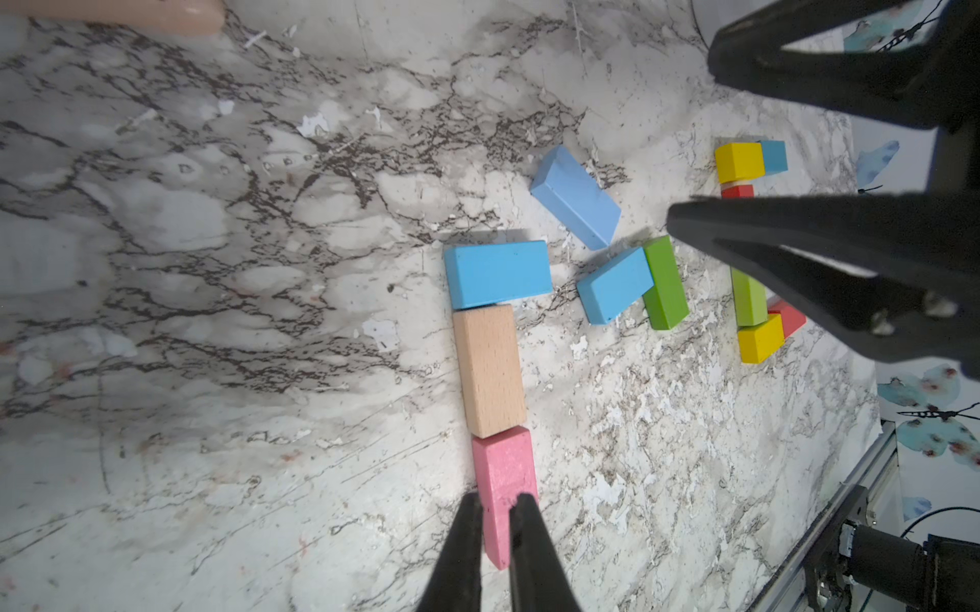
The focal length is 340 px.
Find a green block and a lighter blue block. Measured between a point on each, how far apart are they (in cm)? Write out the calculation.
Green block: pixel (665, 300), depth ≈ 24.9 cm
Lighter blue block: pixel (620, 281), depth ≈ 22.7 cm
Gap in the image plane ≈ 4.2 cm
Depth gap = 24.9 − 22.7 = 2.2 cm
Total distance = √(gap in the image plane² + depth gap²) = √(4.2² + 2.2²) = 4.7 cm
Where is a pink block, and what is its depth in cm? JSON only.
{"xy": [501, 453], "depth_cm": 17.6}
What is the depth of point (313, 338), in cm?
14.8
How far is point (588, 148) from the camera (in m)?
0.24
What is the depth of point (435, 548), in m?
0.17
